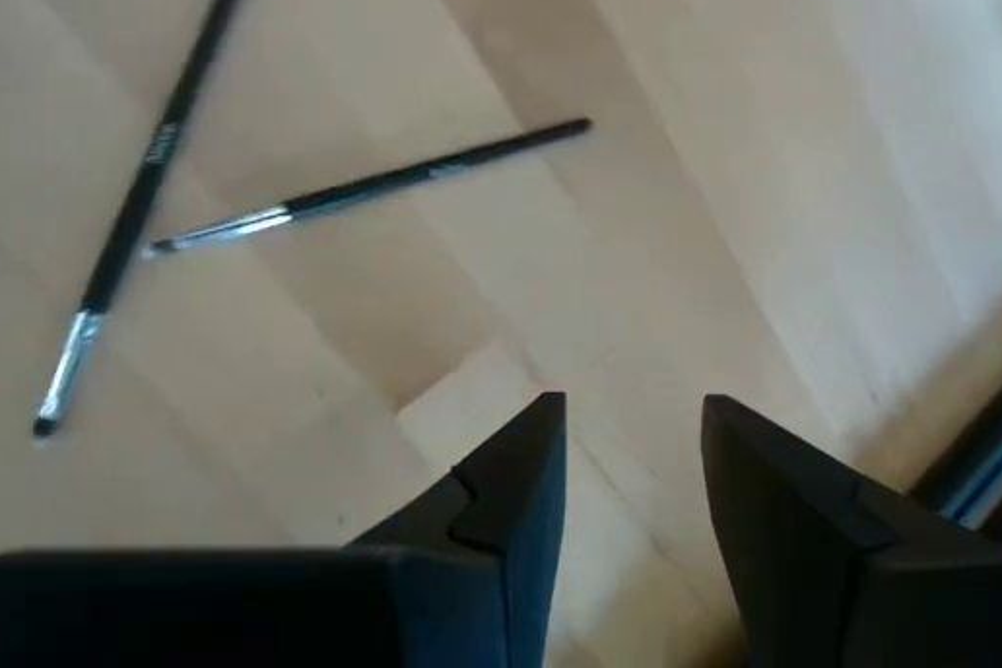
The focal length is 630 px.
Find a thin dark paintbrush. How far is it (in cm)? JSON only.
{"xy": [362, 191], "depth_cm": 19.6}
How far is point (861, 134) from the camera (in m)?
0.28
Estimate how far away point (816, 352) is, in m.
0.28
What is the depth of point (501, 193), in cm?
21.5
